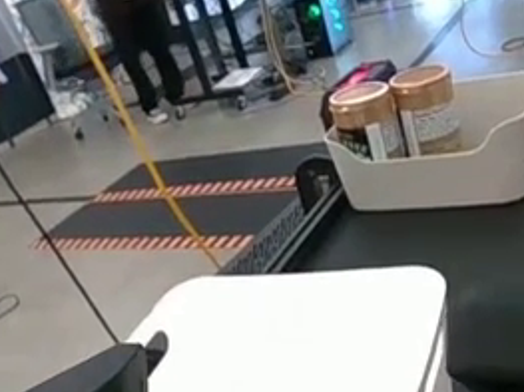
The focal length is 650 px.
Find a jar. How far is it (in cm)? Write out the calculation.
Position in the image: (421, 84)
Edge pixels: (402, 115), (451, 106)
Size in the image = sqrt((451 - 402)^2 + (115 - 106)^2) = 50 px
True size: about 4.5 cm
Distance from the camera = focal length * true size / size in the image = 650 * 4.5 / 50 = 58.5 cm
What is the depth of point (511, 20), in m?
3.71
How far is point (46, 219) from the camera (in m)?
3.54
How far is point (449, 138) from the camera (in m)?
0.60
